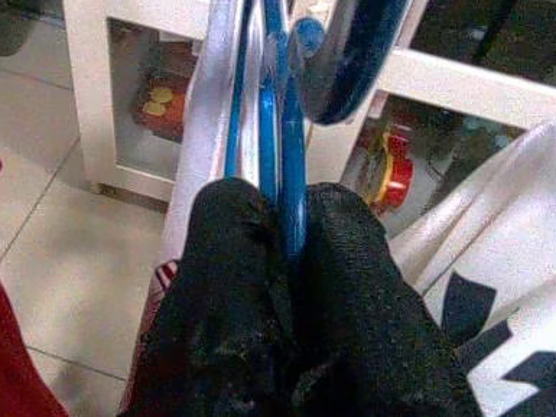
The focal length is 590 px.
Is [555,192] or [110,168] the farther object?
[110,168]

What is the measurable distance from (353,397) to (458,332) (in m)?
0.21

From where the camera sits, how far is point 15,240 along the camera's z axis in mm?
975

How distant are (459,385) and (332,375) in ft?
0.04

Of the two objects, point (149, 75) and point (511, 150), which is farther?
point (149, 75)

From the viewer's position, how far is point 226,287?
68mm

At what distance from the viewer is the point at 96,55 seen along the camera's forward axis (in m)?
0.80

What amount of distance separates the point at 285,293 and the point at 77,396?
0.88 metres

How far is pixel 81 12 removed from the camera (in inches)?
29.66

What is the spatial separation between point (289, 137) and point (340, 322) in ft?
0.11

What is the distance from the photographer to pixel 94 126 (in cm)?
92.8

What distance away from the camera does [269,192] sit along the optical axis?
0.09 meters

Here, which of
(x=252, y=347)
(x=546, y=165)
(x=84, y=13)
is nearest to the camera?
(x=252, y=347)

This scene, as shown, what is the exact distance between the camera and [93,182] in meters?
1.04

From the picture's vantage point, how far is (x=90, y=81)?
0.85 meters

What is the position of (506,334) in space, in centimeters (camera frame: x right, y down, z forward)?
(9.1, 5.0, 24.8)

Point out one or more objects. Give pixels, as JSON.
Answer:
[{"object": "blue hanger hook", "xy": [266, 101]}]

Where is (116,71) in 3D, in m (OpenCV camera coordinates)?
(-0.244, -0.205, 0.843)
